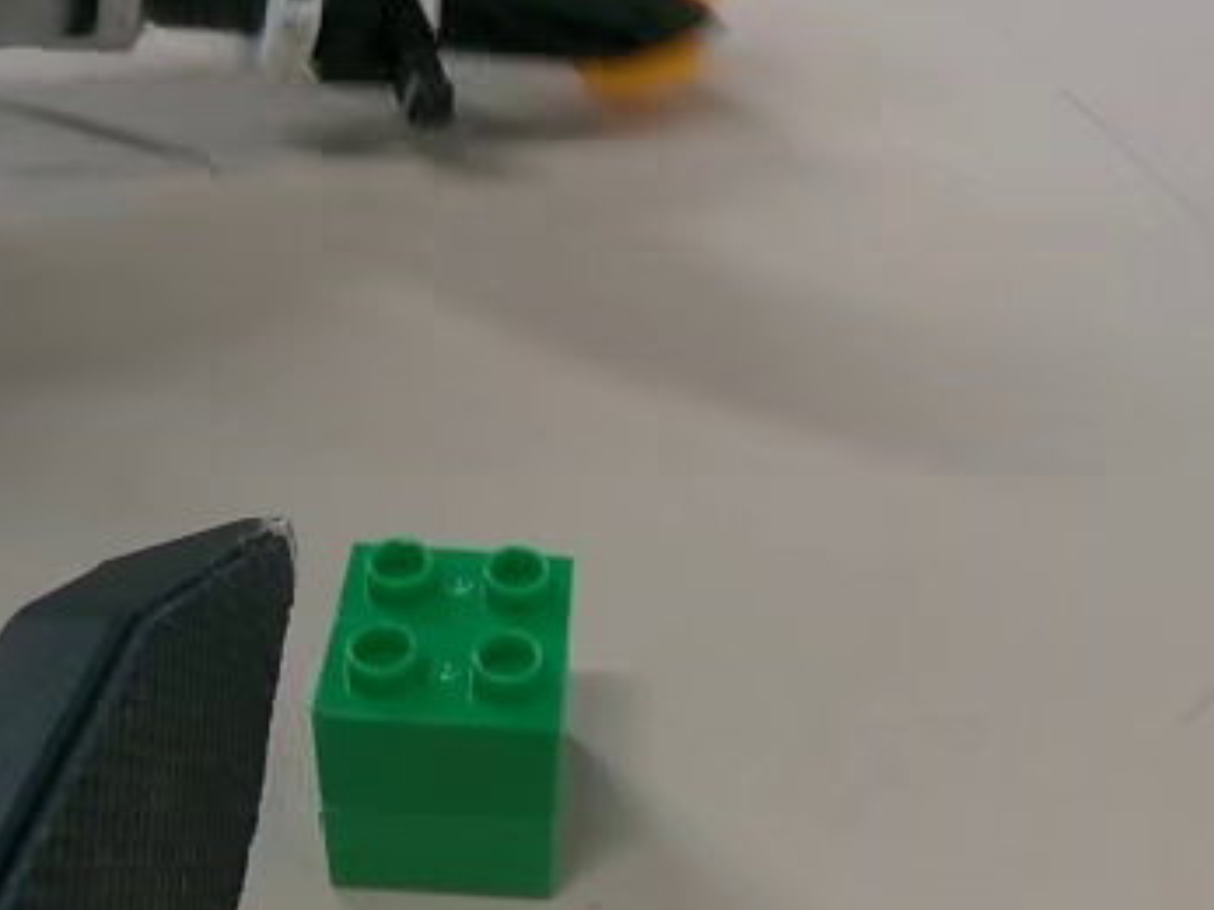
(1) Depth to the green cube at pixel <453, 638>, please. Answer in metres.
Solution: 0.190 metres.
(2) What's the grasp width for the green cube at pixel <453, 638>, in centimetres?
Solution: 3.3 centimetres.
